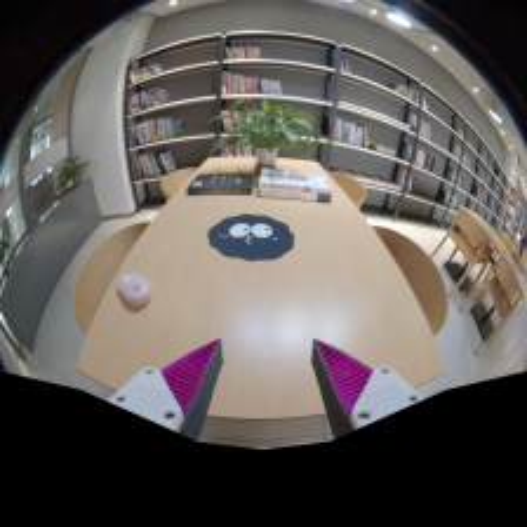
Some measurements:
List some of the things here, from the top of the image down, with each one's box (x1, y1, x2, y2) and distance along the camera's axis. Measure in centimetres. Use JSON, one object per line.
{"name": "green potted plant", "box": [209, 99, 332, 167], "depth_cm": 68.1}
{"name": "wooden table", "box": [78, 160, 442, 419], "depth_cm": 40.9}
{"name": "wooden chair", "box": [160, 167, 198, 200], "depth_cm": 100.5}
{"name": "thick white book", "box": [259, 167, 332, 195], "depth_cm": 74.1}
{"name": "wooden chair", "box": [329, 172, 367, 207], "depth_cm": 99.0}
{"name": "black book", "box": [188, 174, 254, 195], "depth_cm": 72.2}
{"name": "thick white book", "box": [259, 188, 332, 202], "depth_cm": 71.1}
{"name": "dark cartoon mouse pad", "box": [209, 214, 294, 261], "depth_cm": 52.1}
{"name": "wooden chair", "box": [75, 221, 148, 334], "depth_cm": 49.8}
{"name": "wooden chair", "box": [374, 226, 447, 334], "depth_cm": 55.6}
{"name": "white computer mouse", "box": [118, 271, 151, 306], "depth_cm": 33.3}

